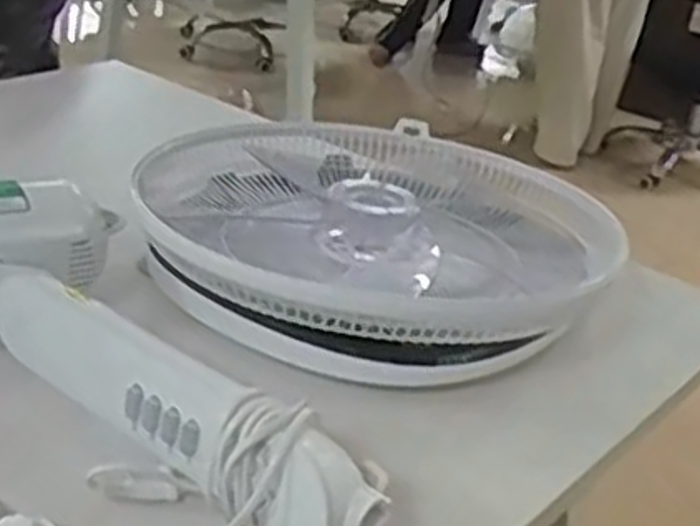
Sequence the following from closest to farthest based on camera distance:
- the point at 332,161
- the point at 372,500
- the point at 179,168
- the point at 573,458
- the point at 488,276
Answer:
the point at 372,500 → the point at 573,458 → the point at 488,276 → the point at 179,168 → the point at 332,161

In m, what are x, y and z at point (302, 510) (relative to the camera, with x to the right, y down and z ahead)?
(-0.029, 0.152, 0.660)

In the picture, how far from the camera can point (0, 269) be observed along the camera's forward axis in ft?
2.715

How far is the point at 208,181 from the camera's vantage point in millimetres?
1111

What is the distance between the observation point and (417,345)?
0.840 meters

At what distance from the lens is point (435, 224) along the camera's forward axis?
100.2 centimetres

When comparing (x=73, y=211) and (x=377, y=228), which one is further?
(x=377, y=228)

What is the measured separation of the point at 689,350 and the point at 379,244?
1.015 ft

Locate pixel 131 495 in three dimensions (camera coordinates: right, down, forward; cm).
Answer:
(-14.8, 15.7, 71.9)

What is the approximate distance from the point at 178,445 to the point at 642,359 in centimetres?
48.2

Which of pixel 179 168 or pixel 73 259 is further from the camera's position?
pixel 179 168

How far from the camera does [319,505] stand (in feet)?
2.147

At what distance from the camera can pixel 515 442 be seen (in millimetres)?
855

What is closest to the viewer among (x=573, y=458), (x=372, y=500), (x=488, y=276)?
(x=372, y=500)

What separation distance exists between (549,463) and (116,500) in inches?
13.01

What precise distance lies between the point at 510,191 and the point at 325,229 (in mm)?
244

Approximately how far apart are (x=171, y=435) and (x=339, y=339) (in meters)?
0.180

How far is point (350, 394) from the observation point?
0.913 m

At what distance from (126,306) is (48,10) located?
112.0 cm

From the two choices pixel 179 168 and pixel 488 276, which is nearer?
pixel 488 276

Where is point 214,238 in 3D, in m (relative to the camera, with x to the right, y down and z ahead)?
(-0.125, -0.023, 0.977)

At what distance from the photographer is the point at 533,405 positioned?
0.910 metres

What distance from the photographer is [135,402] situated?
2.413 ft
